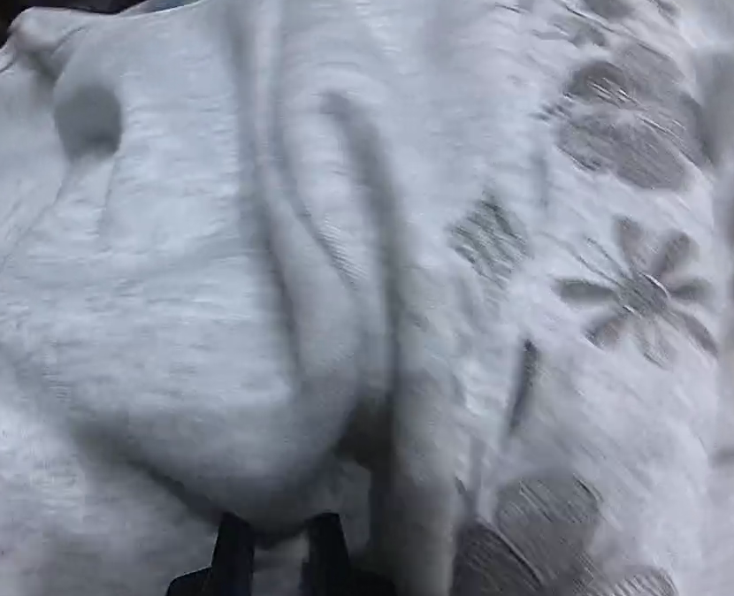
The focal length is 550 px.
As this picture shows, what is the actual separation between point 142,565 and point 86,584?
0.59 inches

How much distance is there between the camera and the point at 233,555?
0.302 feet

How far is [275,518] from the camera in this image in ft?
0.343

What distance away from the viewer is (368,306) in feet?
0.349

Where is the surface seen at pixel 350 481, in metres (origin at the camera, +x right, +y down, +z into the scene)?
(-0.003, 0.037, 0.107)

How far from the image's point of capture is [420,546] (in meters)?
0.092

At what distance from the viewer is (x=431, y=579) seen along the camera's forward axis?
91 mm

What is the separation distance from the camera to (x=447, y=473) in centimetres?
9.5

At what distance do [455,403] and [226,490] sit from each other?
0.048 metres

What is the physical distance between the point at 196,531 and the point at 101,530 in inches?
0.86

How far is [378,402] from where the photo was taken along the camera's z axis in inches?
4.09

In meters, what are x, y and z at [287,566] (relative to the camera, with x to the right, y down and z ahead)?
(-0.016, 0.057, 0.105)

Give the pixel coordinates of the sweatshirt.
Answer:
(181, 322)

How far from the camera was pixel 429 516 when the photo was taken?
0.093 m
